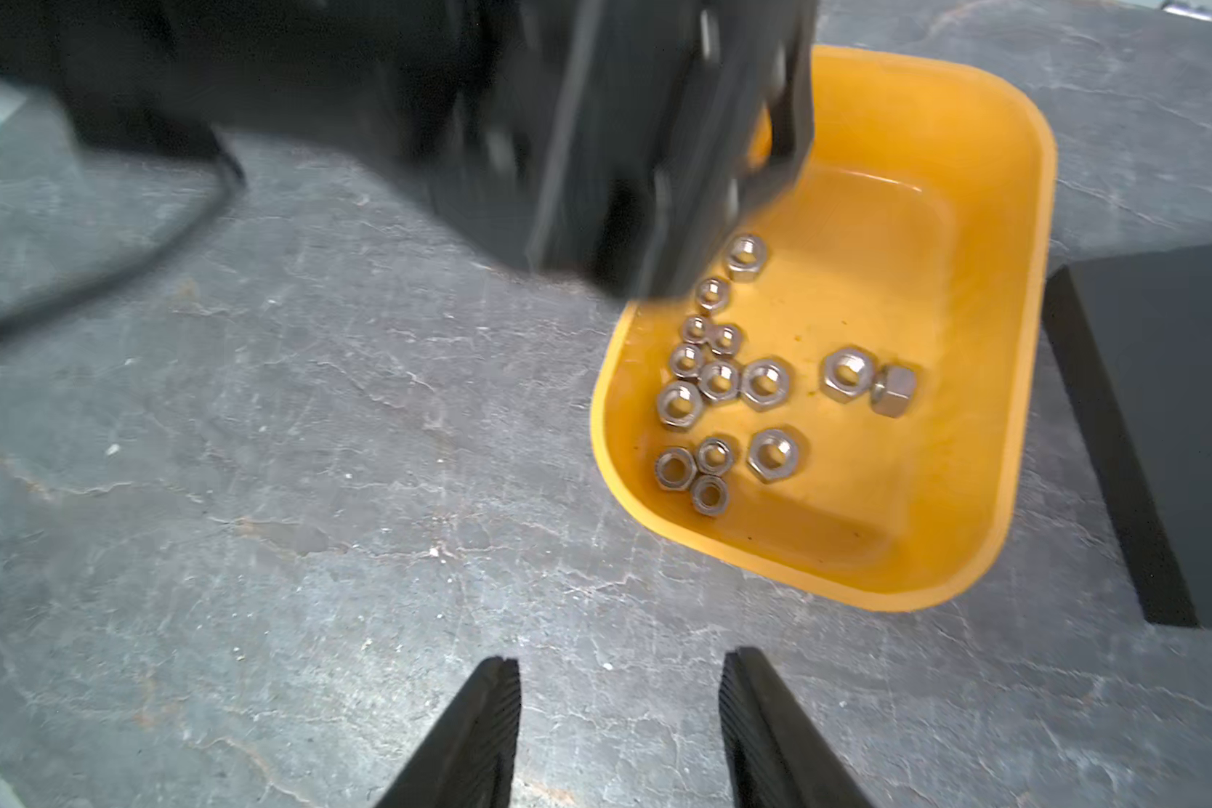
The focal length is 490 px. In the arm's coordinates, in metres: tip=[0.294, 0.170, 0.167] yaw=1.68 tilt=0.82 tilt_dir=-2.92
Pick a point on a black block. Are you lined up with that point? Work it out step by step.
Black block: at (1190, 336)
Going straight down, the gripper lands at: (662, 648)
Gap right in the picture ≈ 0.251 m
Gap up in the picture ≈ 0.129 m
Picture right, in the arm's axes = (cos(yaw), sin(yaw)) = (cos(1.68), sin(1.68)) = (-0.109, 0.994)
Picture up, in the arm's axes = (-sin(yaw), cos(yaw)) = (-0.994, -0.109)
Move = gap right × picture right + gap up × picture up = 0.251 × (-0.109, 0.994) + 0.129 × (-0.994, -0.109) = (-0.156, 0.235) m
New position = tip + move = (0.294, 0.170) + (-0.156, 0.235) = (0.138, 0.405) m
Length of the move = √((-0.156)² + 0.235²) = 0.282 m
Lined up (within 0.02 m)? 0.282 ≥ 0.02, so no
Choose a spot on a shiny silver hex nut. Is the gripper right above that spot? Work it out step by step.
Shiny silver hex nut: at (851, 366)
Going straight down, the gripper lands at: (662, 648)
Gap right in the picture ≈ 0.105 m
Gap up in the picture ≈ 0.132 m
Picture right, in the arm's axes = (cos(yaw), sin(yaw)) = (cos(1.68), sin(1.68)) = (-0.109, 0.994)
Picture up, in the arm's axes = (-sin(yaw), cos(yaw)) = (-0.994, -0.109)
Move = gap right × picture right + gap up × picture up = 0.105 × (-0.109, 0.994) + 0.132 × (-0.994, -0.109) = (-0.143, 0.090) m
New position = tip + move = (0.294, 0.170) + (-0.143, 0.090) = (0.151, 0.260) m
Length of the move = √((-0.143)² + 0.090²) = 0.169 m
Lined up (within 0.02 m)? 0.169 ≥ 0.02, so no
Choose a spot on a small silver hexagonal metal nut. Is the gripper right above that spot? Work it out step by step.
Small silver hexagonal metal nut: at (894, 384)
Going straight down, the gripper lands at: (662, 648)
Gap right in the picture ≈ 0.118 m
Gap up in the picture ≈ 0.115 m
Picture right, in the arm's axes = (cos(yaw), sin(yaw)) = (cos(1.68), sin(1.68)) = (-0.109, 0.994)
Picture up, in the arm's axes = (-sin(yaw), cos(yaw)) = (-0.994, -0.109)
Move = gap right × picture right + gap up × picture up = 0.118 × (-0.109, 0.994) + 0.115 × (-0.994, -0.109) = (-0.127, 0.105) m
New position = tip + move = (0.294, 0.170) + (-0.127, 0.105) = (0.167, 0.275) m
Length of the move = √((-0.127)² + 0.105²) = 0.165 m
Lined up (within 0.02 m)? 0.165 ≥ 0.02, so no
